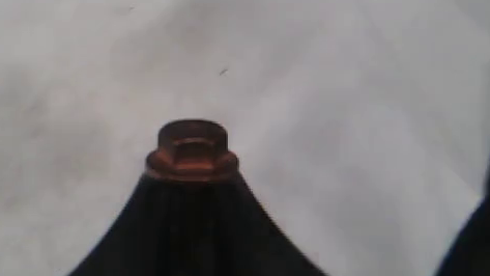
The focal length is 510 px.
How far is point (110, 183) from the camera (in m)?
0.34
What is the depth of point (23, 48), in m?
0.36
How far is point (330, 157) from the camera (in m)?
0.42
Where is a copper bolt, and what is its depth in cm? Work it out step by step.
Pixel: (192, 153)
Edges: (155, 151), (228, 151)
Size in the image = 228 - 155 = 73 px
Actual size ≈ 1.6 cm
Depth = focal length × actual size / size in the image = 510 × 1.6 / 73 = 11.2 cm
